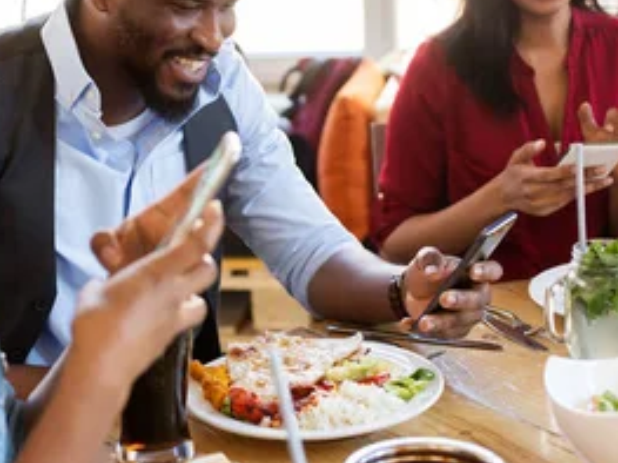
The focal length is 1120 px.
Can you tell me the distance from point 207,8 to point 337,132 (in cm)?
172

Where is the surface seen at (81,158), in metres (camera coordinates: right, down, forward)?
(-0.37, -0.12, 1.82)

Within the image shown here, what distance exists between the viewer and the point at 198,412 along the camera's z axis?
4.47 ft

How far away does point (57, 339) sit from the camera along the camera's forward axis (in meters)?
1.85

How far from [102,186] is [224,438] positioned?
64 cm

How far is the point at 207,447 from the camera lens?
1321 mm

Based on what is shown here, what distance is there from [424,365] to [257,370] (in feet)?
0.71

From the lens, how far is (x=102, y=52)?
5.99 ft

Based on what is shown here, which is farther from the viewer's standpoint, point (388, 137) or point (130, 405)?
point (388, 137)

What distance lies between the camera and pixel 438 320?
1599 millimetres

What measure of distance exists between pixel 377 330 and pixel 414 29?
287cm

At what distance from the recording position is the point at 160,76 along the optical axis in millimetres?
1780

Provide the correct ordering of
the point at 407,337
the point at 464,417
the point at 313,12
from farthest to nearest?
the point at 313,12, the point at 407,337, the point at 464,417

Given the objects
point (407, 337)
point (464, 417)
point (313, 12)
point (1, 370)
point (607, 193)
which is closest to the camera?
point (1, 370)

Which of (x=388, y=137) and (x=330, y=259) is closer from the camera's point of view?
(x=330, y=259)

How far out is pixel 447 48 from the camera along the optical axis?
2404 millimetres

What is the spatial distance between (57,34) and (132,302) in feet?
3.18

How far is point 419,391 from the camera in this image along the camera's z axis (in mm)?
1421

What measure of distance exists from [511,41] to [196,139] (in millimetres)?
830

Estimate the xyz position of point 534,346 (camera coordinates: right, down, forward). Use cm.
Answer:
(31, 16, 158)

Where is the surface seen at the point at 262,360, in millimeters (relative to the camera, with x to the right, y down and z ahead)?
(-62, 168, 1479)

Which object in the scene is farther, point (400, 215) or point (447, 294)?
point (400, 215)

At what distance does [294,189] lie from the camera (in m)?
1.96
